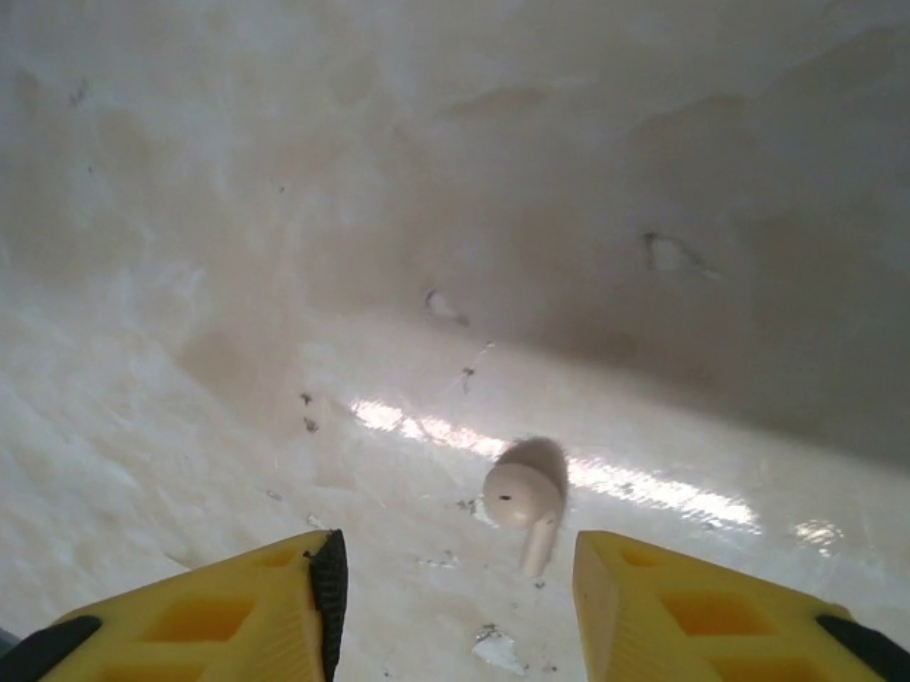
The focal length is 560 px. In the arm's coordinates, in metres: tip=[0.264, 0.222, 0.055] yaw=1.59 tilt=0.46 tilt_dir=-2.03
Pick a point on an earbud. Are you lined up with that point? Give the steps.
Earbud: pixel (525, 498)
Going straight down, the gripper lands at: (530, 456)
Offset right in the picture ≈ 0.001 m
Offset up in the picture ≈ -0.008 m
Picture right, in the arm's axes = (cos(yaw), sin(yaw)) = (cos(1.59), sin(1.59)) = (-0.019, 1.000)
Picture up, in the arm's axes = (-sin(yaw), cos(yaw)) = (-1.000, -0.019)
Move = offset right * picture right + offset up * picture up = 0.001 * (-0.019, 1.000) + (-0.008) * (-1.000, -0.019) = (0.008, 0.001) m
New position = tip + move = (0.264, 0.222) + (0.008, 0.001) = (0.272, 0.223) m
Distance to move = sqrt(0.008^2 + 0.001^2) = 0.008 m
Lined up (within 0.02 m)? 0.008 < 0.02, so yes
